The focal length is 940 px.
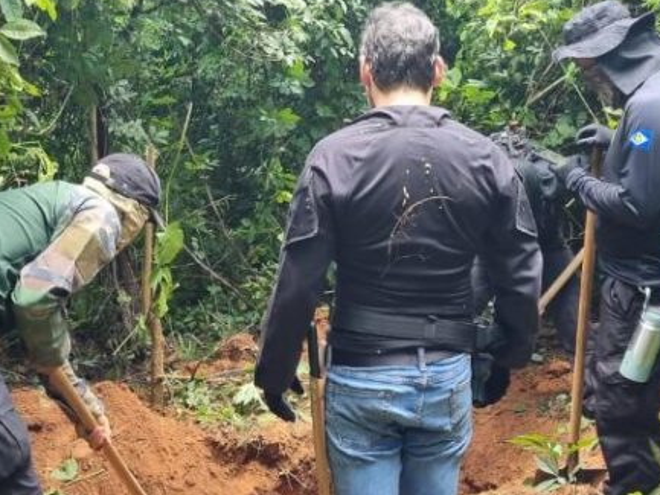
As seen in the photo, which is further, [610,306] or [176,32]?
[176,32]

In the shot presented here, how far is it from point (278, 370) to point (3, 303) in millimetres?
1110

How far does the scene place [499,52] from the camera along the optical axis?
6307 mm

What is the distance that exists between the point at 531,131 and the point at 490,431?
6.74 ft

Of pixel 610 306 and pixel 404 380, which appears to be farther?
pixel 610 306

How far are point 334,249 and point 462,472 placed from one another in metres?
2.92

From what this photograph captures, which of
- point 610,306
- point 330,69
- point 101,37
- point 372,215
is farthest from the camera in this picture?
point 330,69

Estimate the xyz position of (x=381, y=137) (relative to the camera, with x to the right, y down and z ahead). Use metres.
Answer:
(0.15, -0.31, 2.66)

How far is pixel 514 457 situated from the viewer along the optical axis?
5.08 m

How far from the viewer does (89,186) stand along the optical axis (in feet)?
11.6

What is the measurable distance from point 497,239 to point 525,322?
0.98 feet

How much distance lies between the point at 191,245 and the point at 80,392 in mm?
2730

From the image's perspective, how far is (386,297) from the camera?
2.74 m

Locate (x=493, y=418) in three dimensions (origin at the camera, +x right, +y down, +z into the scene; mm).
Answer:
(950, 995, 5472)

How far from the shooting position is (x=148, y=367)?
570 cm

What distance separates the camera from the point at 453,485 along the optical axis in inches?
113

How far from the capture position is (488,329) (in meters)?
2.94

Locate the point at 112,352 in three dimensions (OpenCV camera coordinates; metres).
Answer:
(-1.33, 0.64, 5.75)

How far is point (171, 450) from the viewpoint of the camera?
191 inches

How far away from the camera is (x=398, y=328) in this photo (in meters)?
2.72

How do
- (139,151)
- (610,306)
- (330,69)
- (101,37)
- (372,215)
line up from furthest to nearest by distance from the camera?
1. (330,69)
2. (139,151)
3. (101,37)
4. (610,306)
5. (372,215)

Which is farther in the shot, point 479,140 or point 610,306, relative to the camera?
point 610,306

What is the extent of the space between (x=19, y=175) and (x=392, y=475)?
2.95 meters
